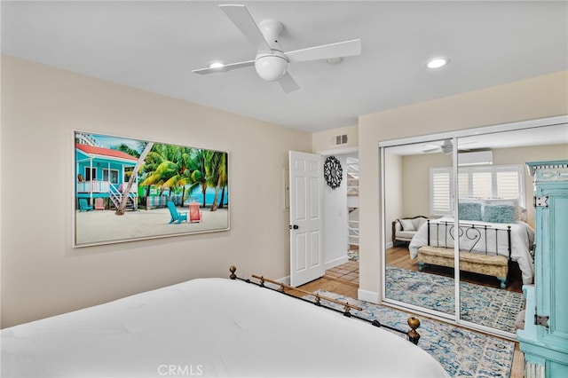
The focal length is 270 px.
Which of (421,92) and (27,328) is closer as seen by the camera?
(27,328)

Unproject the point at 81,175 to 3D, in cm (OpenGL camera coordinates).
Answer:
(-173, 12, -234)

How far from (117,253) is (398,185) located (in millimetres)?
3186

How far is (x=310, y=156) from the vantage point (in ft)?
14.4

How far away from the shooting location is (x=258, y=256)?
3807 mm

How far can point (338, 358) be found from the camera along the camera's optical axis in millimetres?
1239

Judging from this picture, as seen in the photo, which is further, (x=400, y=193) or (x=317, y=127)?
(x=317, y=127)

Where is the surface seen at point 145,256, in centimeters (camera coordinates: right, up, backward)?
(-138, -67, -272)

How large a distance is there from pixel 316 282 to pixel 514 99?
11.0ft

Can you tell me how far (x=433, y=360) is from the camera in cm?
130

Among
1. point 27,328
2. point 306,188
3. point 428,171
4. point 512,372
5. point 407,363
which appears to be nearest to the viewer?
point 407,363

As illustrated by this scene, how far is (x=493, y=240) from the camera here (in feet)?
9.43

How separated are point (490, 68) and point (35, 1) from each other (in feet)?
10.6

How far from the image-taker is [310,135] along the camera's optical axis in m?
4.72

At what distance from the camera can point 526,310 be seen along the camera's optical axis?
179cm

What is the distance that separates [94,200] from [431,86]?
3.33 metres

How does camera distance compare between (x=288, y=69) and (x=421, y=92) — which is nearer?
(x=288, y=69)

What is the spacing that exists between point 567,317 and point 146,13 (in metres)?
2.74

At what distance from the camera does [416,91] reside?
2859 millimetres

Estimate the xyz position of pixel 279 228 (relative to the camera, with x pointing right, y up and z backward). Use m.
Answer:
(-0.07, -0.60, -4.14)

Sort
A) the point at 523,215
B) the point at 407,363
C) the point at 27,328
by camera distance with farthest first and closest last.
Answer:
1. the point at 523,215
2. the point at 27,328
3. the point at 407,363

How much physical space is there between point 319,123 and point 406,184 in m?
1.51

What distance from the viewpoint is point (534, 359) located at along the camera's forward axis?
4.62 feet
